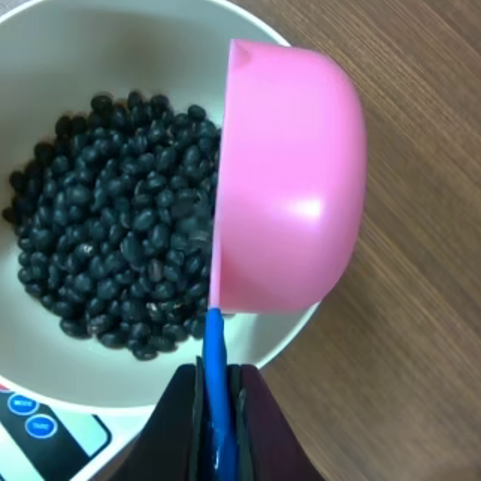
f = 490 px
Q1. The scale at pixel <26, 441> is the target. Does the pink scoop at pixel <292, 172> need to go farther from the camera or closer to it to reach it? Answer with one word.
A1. farther

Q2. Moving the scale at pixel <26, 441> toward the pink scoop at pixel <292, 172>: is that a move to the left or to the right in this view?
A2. right

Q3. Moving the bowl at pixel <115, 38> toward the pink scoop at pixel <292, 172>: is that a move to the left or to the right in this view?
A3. right

